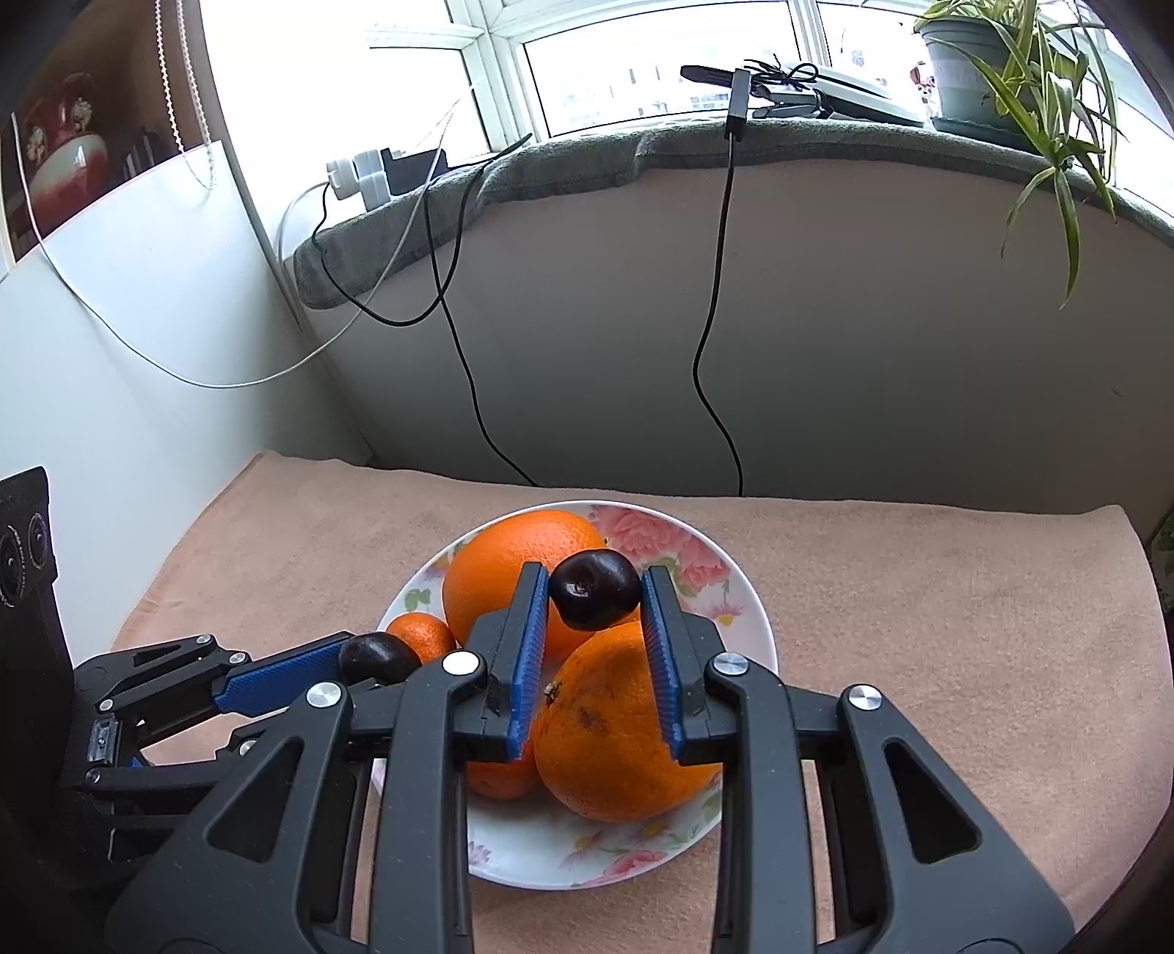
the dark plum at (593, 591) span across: 2.3 centimetres
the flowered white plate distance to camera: 11.9 centimetres
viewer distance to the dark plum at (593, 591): 11.0 centimetres
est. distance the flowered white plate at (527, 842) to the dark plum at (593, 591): 10.8 centimetres
